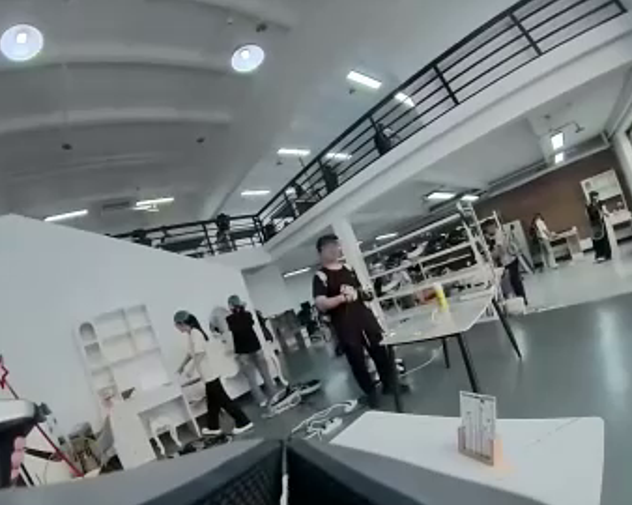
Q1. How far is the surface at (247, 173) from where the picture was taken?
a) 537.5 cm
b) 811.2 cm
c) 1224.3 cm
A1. b

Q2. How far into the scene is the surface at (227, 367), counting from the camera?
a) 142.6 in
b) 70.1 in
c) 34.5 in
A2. a

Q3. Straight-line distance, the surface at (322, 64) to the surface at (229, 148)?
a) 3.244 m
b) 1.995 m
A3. a

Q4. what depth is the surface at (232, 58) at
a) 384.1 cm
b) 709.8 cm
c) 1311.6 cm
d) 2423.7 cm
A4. a

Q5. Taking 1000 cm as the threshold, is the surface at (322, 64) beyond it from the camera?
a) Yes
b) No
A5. b

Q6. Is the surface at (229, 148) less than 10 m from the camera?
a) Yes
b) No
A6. a

